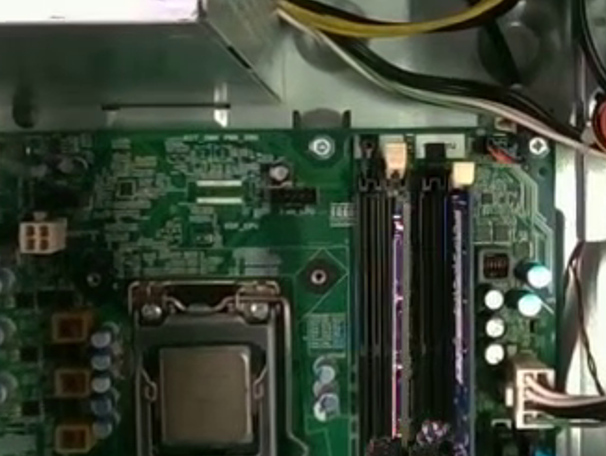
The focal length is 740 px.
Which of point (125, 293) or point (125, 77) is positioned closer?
point (125, 77)

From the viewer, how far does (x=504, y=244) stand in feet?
0.804

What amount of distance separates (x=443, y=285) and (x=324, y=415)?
0.197 feet

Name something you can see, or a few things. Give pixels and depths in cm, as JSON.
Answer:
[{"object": "silver processor", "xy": [209, 397], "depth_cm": 24.8}]

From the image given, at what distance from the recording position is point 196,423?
0.249 meters

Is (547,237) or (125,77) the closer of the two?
(125,77)

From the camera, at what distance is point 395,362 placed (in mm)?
245

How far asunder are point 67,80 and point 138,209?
0.073 meters

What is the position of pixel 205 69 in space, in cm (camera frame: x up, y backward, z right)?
(3.4, -16.0, -2.1)

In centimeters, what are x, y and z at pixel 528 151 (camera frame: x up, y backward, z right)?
(2.6, -24.2, 7.6)

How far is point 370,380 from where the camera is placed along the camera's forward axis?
247 millimetres

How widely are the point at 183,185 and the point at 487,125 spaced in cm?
10.5

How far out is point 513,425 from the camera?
237 mm

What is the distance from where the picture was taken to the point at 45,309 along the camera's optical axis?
25.5 cm

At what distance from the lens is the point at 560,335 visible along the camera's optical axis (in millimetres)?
257

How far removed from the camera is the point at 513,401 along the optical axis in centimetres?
23.0

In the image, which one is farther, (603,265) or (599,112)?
(603,265)
